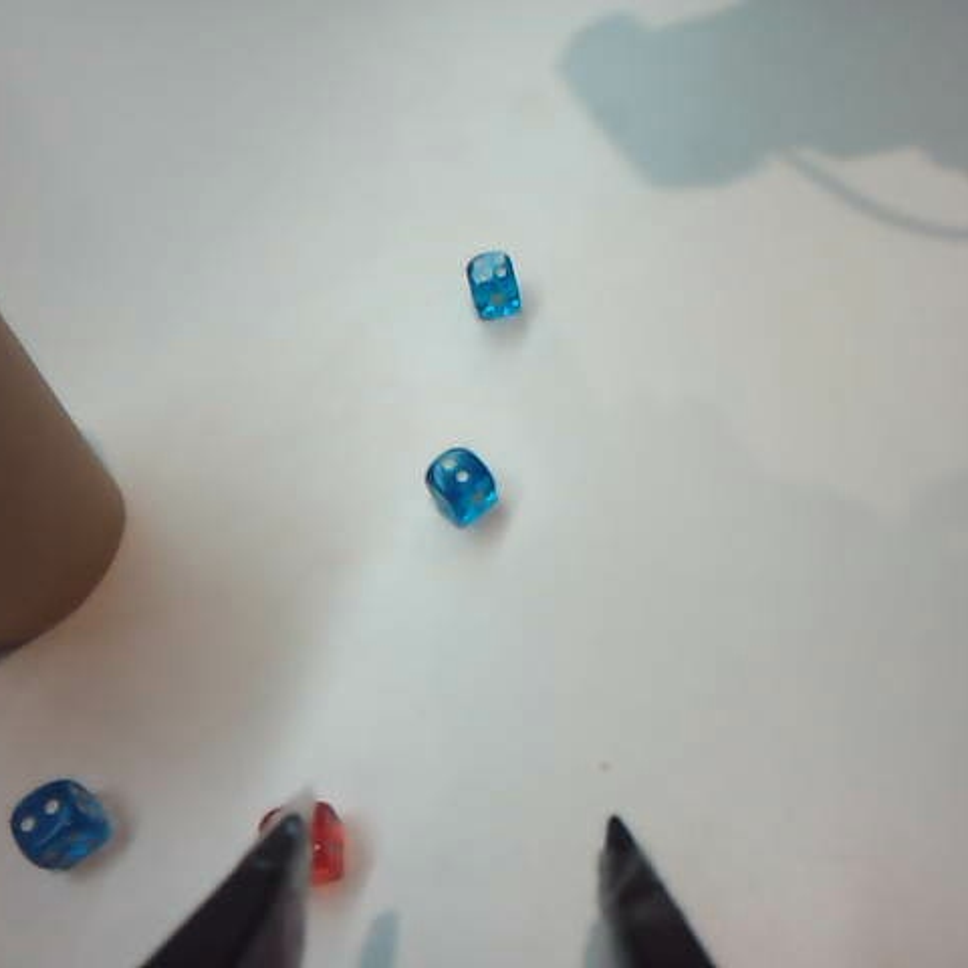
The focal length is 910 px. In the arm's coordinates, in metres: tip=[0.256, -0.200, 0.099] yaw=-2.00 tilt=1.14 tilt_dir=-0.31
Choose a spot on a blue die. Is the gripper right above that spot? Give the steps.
Blue die: at (59, 821)
Going straight down, the gripper lands at: (577, 962)
Offset right in the picture ~ -0.091 m
Offset up in the picture ~ 0.020 m
Picture right, in the arm's axes = (cos(yaw), sin(yaw)) = (cos(-2.00), sin(-2.00)) = (-0.416, -0.909)
Picture up, in the arm's axes = (-sin(yaw), cos(yaw)) = (0.909, -0.416)
Move = offset right * picture right + offset up * picture up = -0.091 * (-0.416, -0.909) + 0.020 * (0.909, -0.416) = (0.056, 0.074) m
New position = tip + move = (0.256, -0.200) + (0.056, 0.074) = (0.312, -0.126) m
Length of the move = sqrt(0.056**2 + 0.074**2) = 0.093 m
Lined up (within 0.02 m)? 0.093 >= 0.02, so no
